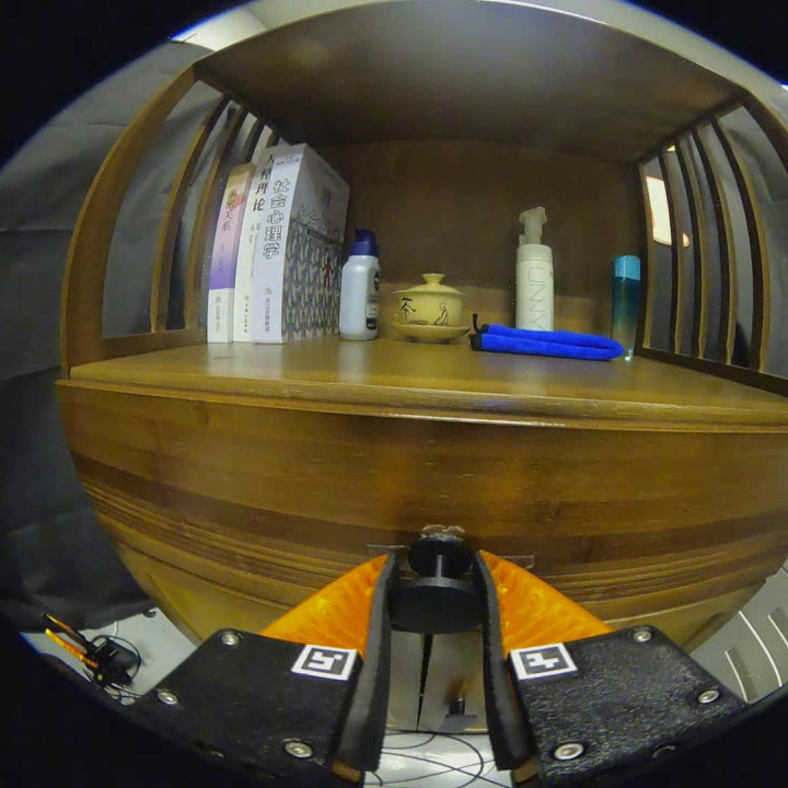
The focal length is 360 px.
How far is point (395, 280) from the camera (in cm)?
45.7
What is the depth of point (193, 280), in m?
0.278
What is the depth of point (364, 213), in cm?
42.7
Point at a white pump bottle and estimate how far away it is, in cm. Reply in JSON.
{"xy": [533, 275], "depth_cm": 36.7}
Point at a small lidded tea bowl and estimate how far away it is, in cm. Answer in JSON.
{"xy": [429, 305], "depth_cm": 34.8}
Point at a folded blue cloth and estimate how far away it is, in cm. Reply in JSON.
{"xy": [546, 342], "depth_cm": 31.3}
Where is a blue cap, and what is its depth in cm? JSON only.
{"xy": [363, 244], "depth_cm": 33.7}
